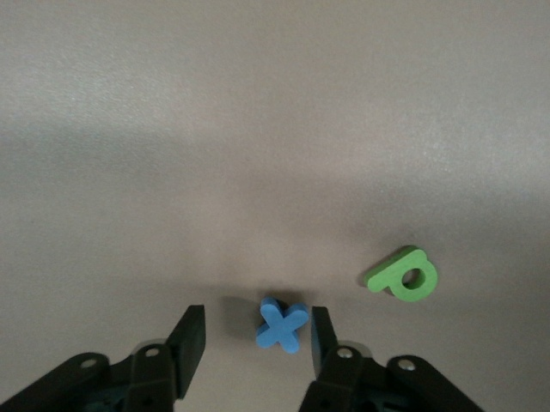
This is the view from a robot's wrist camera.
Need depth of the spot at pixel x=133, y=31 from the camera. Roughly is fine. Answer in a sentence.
I'd say 15 cm.

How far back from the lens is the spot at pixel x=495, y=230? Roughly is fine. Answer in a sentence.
The depth is 16 cm.

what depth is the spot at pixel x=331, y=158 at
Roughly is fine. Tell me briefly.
About 16 cm from the camera.

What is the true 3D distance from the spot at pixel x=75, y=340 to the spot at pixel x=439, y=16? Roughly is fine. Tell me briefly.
About 24 cm.

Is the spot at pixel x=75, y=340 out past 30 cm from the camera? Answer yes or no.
No.

